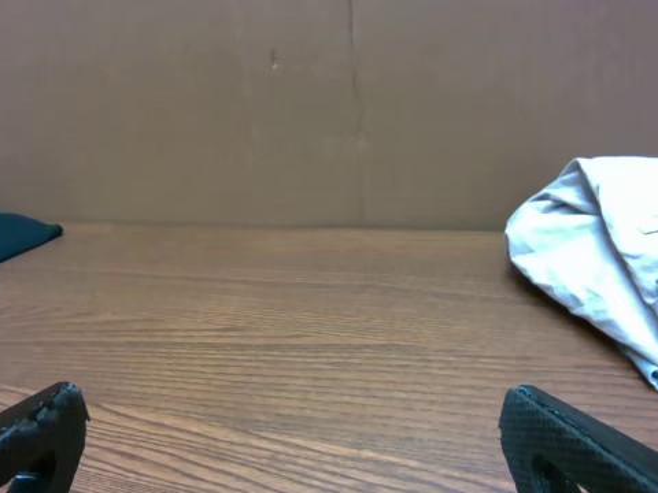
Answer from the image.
To be in line with the cloth at (620,237), the fingertips should slide 0.269 m right.
Only counting the approach direction, the cloth at (620,237) is forward of the fingertip plane by 0.263 m.
